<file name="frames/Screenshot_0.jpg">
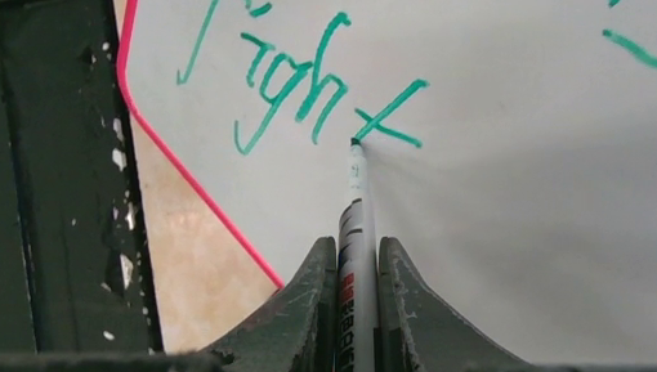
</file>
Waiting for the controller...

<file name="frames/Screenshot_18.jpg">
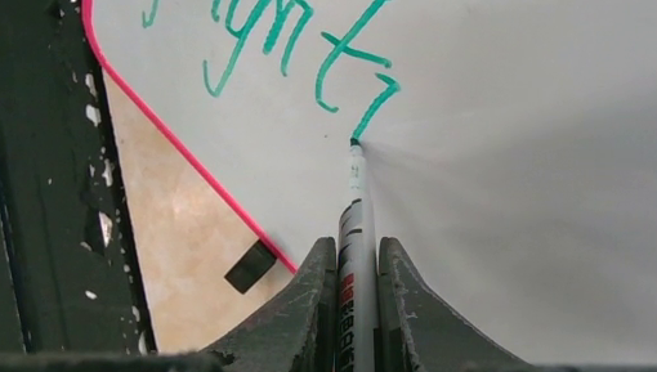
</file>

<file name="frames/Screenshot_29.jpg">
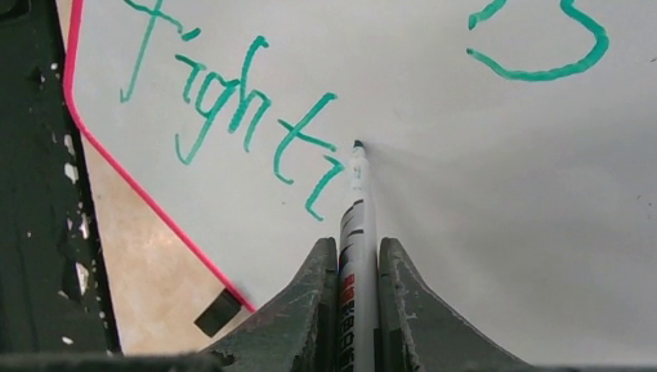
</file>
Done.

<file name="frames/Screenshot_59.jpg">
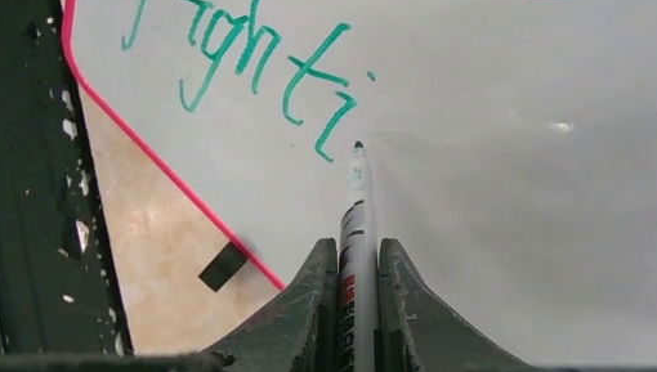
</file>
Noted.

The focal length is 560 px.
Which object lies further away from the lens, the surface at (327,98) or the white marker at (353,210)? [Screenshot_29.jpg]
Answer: the surface at (327,98)
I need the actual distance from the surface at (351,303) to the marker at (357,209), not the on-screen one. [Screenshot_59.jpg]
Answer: 47 mm
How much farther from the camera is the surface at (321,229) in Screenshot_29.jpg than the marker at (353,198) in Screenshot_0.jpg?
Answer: 69 mm
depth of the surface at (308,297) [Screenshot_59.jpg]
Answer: 96 mm
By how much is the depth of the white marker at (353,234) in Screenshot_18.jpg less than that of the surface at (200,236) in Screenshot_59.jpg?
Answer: 180 mm
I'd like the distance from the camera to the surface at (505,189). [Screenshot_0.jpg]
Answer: 161 mm
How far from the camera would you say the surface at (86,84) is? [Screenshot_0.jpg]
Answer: 320 mm
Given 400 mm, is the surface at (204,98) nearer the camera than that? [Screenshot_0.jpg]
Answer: yes
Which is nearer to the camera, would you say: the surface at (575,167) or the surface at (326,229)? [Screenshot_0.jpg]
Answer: the surface at (575,167)
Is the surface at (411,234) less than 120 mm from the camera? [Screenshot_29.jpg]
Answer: no
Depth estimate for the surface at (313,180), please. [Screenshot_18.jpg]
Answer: 220 mm
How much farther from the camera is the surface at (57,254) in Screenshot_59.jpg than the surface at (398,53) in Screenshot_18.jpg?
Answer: 164 mm
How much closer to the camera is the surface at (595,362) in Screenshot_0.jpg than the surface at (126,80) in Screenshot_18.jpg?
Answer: 108 mm
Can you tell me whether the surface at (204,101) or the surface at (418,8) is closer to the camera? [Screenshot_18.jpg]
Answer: the surface at (418,8)
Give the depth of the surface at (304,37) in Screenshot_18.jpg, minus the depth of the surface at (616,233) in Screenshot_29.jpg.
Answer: 35 mm
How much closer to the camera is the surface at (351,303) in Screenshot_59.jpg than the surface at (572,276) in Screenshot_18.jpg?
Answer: 55 mm
